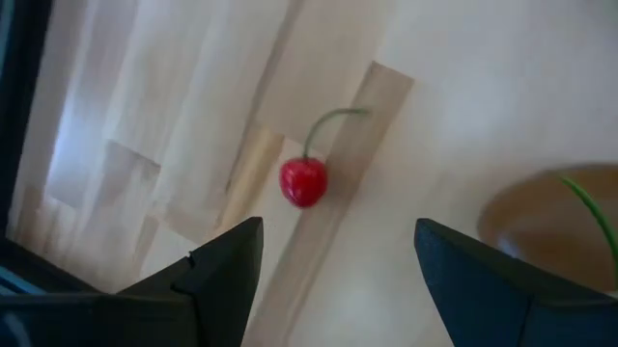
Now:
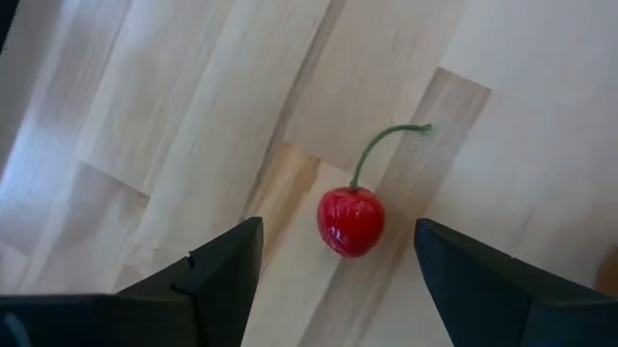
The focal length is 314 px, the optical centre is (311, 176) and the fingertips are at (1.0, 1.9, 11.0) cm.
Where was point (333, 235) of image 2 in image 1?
[290, 194]
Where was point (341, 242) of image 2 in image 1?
[295, 199]
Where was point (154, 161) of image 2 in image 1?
[162, 138]
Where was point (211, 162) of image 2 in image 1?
[204, 138]
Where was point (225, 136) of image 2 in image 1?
[213, 118]
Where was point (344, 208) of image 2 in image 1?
[294, 173]
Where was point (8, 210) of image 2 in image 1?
[60, 174]
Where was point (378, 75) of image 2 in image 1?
[326, 67]
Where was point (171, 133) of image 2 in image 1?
[174, 116]
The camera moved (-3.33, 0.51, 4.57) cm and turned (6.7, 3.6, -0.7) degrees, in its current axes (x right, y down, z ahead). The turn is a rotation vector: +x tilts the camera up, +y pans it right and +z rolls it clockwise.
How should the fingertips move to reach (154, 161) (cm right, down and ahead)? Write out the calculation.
Match in image 1: (162, 138)
Lens distortion: small
Corrected for the turn = (162, 138) rotated by (-6.7, -3.6, 0.7) degrees = (139, 172)
Disparity in x = 139 - 154 = -15 px
Pixels from centre = 139 - 311 = -172 px
Depth = (focal length × move right - pixels from centre × move ahead) / disparity = (314 × (-3.33) - (-172) × 4.57) / (-15) = (-1045.62 - (-786.04)) / (-15) = -259.58 / (-15) = 17.3 cm
Right of the camera = (x - centre x) × depth / focal length = (154 - 311) × 17.3 / 314 = -8.7 cm
Down from the camera = (y - centre y) × depth / focal length = (161 - 176) × 17.3 / 314 = -0.8 cm
Offset = (right, down, depth) - fingertips = (-8.7, -0.8, 17.3) - (1.0, 1.9, 11.0) = (-9.7, -2.7, 6.3) cm
Is that point where the fingertips would close? no
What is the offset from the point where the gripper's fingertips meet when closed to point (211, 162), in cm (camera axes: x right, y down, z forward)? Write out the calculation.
Match in image 1: (204, 138)
Lens distortion: small
Corrected for the turn = (204, 138) rotated by (-6.7, -3.6, 0.7) degrees = (183, 173)
Disparity in x = 183 - 211 = -28 px
Pixels from centre = 183 - 311 = -128 px
Depth = (focal length × move right - pixels from centre × move ahead) / disparity = (314 × (-3.33) - (-128) × 4.57) / (-28) = (-1045.62 - (-584.96)) / (-28) = -460.66 / (-28) = 16.5 cm
Right of the camera = (x - centre x) × depth / focal length = (211 - 311) × 16.5 / 314 = -5.3 cm
Down from the camera = (y - centre y) × depth / focal length = (162 - 176) × 16.5 / 314 = -0.7 cm
Offset = (right, down, depth) - fingertips = (-5.3, -0.7, 16.5) - (1.0, 1.9, 11.0) = (-6.3, -2.6, 5.5) cm
Is that point where the fingertips would close? no
